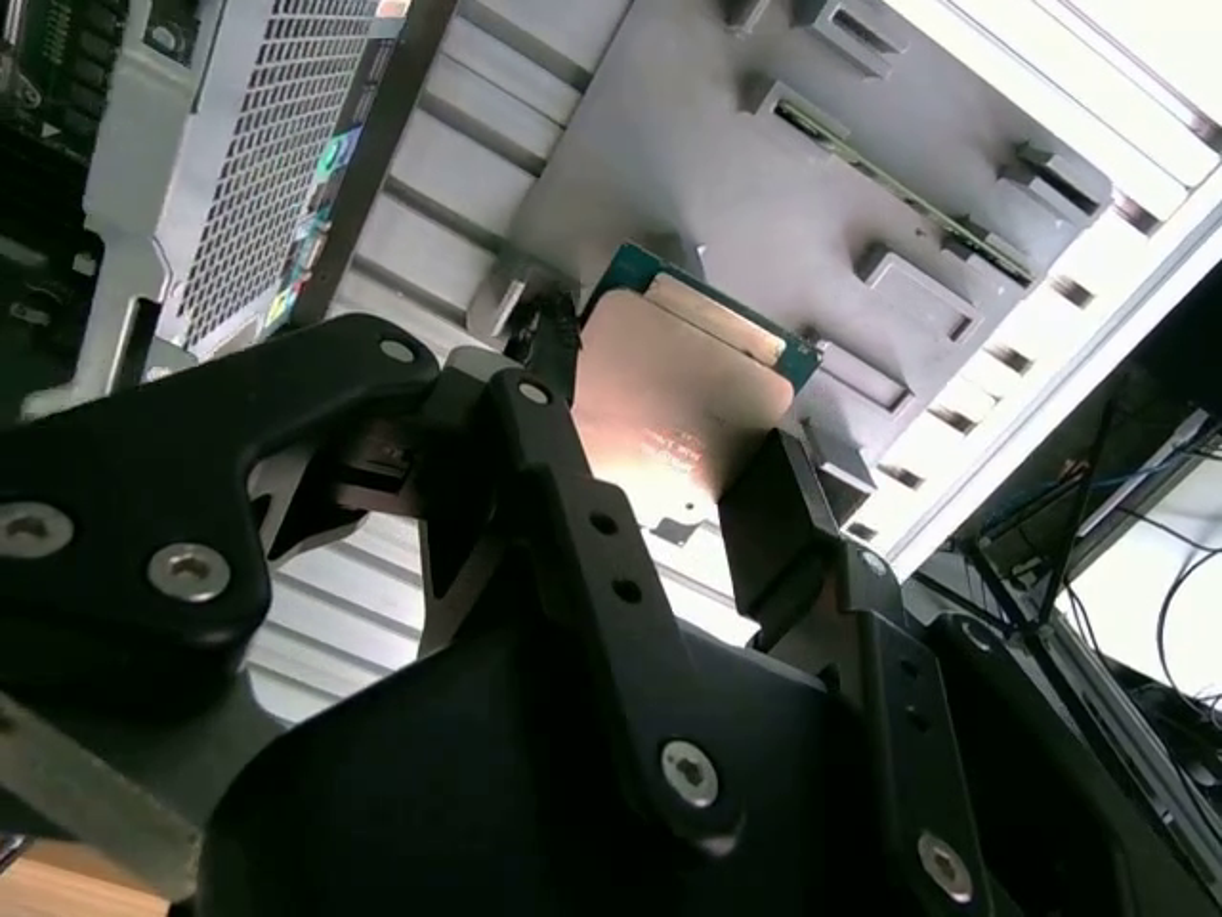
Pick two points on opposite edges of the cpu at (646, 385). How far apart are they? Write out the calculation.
True size ~ 4.2 cm
Edges: (579, 346), (753, 449)
Size in the image = sqrt((753 - 579)**2 + (449 - 346)**2) = 202 px
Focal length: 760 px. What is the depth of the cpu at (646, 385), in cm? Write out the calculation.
Depth = focal length * true size / size in the image = 760 * 4.2 / 202 = 15.8 cm
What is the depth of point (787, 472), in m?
0.14
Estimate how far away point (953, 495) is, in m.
0.41
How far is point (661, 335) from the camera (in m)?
0.14
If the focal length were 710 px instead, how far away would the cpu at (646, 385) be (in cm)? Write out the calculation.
Depth = focal length * true size / size in the image = 710 * 4.2 / 202 = 14.8 cm
